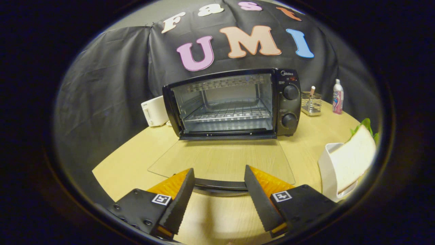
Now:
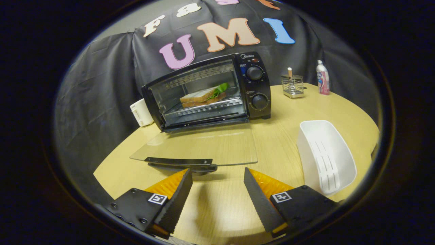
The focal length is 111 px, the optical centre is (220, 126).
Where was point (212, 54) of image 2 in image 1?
[232, 60]
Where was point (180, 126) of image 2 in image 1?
[201, 135]
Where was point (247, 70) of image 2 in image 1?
[285, 88]
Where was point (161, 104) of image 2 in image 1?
[182, 109]
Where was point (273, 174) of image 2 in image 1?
hidden
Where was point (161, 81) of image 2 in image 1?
[186, 84]
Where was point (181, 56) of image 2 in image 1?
[199, 58]
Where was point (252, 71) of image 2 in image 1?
[290, 90]
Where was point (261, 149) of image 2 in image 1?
[287, 167]
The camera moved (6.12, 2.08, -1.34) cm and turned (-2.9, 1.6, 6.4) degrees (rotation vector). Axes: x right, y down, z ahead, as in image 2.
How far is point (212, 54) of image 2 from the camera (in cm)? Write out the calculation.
Match in image 1: (232, 60)
Lens distortion: too large to triangulate
Depth ≈ 57.0 cm
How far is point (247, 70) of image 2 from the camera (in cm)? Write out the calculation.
Match in image 1: (285, 88)
Lens distortion: too large to triangulate
Depth ≈ 20.3 cm
